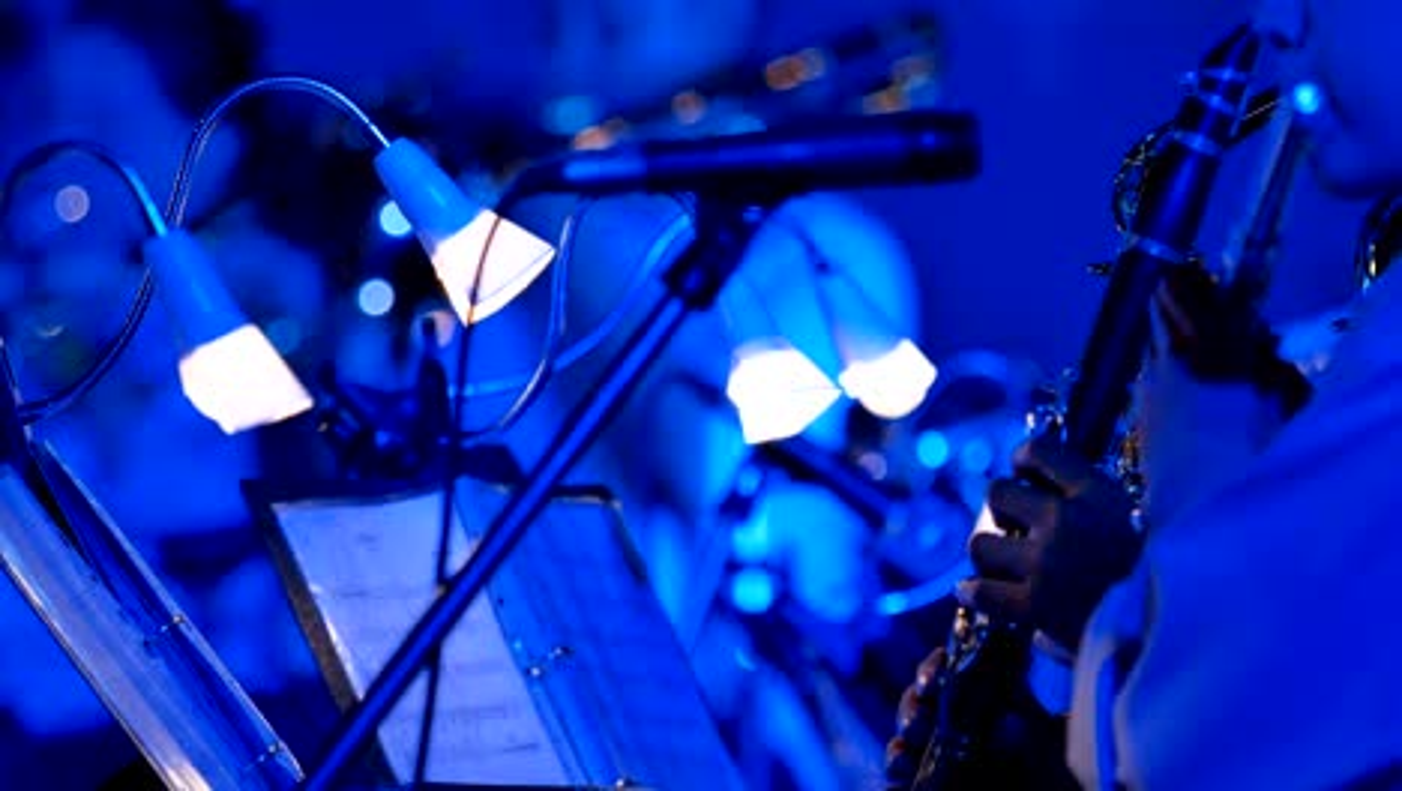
Q1. So how far is the microphone seen at (774, 160) from the spot at (618, 681)? Round it. Answer in a sentence.
A1. Going straight from the microphone seen at (774, 160) to the spot at (618, 681) covers 0.4 m.

Q2. Depth of the microphone seen at (774, 160) from the viewer? Round it. Answer in a sentence.
A2. In camera coordinates, the microphone seen at (774, 160) has a depth of 1.3 m.

Q3. the spot at (136, 630) or the spot at (1337, 408) nearer to camera
Answer in a sentence.
A3. The spot at (136, 630) and the spot at (1337, 408) differ in depth, and the closer of them is the spot at (1337, 408).

Q4. Depth estimate for the spot at (1073, 537), please. Round it. Answer in a sentence.
A4. The spot at (1073, 537) is at a depth of 1.3 m.

Q5. Give me the depth of the spot at (618, 681). Round it. Answer in a sentence.
A5. The estimated depth of the spot at (618, 681) from the camera is 1.6 m.

Q6. Not the pixel distance, the real one: how far is the spot at (136, 630) from the spot at (1337, 408)? Round it. Answer in a sentence.
A6. The actual distance between the spot at (136, 630) and the spot at (1337, 408) is close to 0.7 m.

